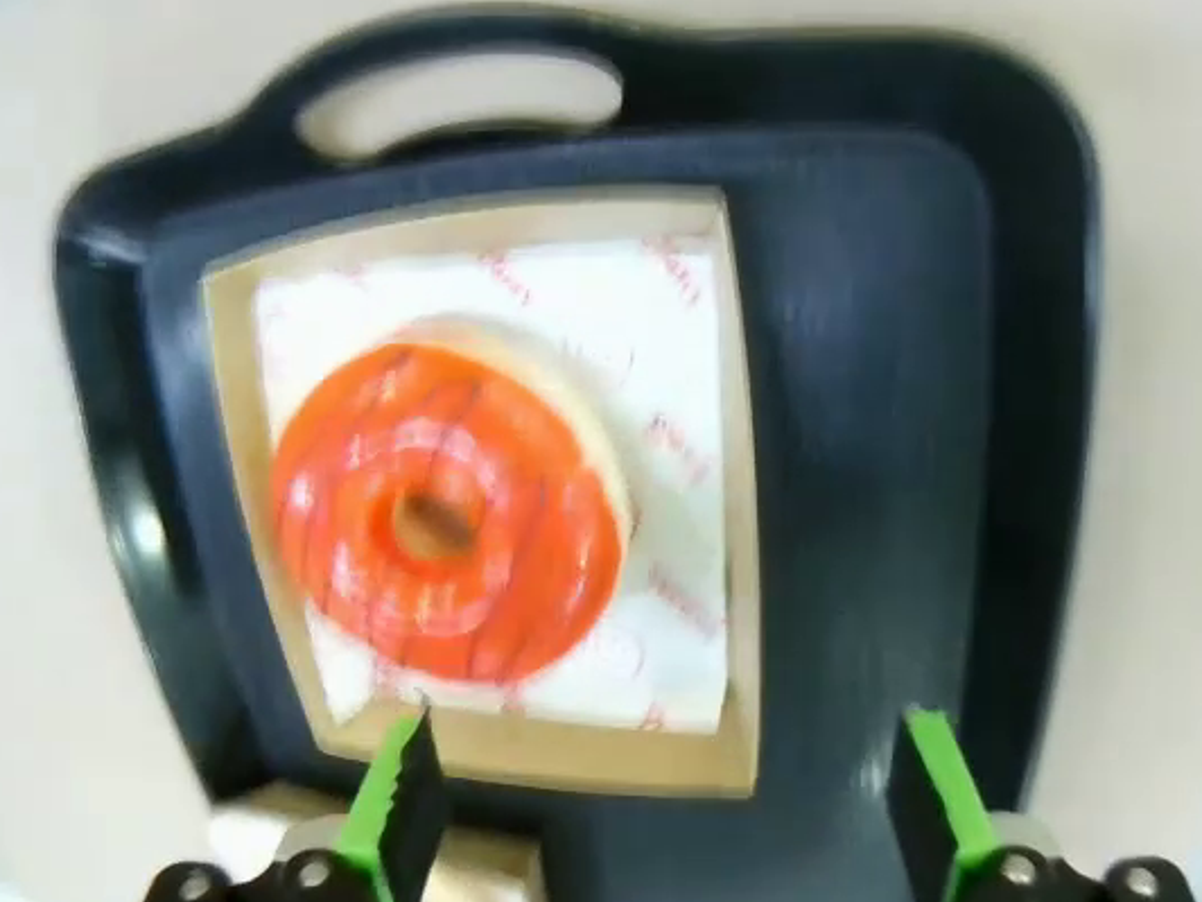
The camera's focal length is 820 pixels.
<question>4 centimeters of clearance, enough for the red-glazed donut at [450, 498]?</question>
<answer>No</answer>
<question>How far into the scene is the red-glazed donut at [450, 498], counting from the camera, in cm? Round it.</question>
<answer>About 19 centimeters</answer>
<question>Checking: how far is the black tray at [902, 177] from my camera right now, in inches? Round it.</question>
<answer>About 7 inches</answer>
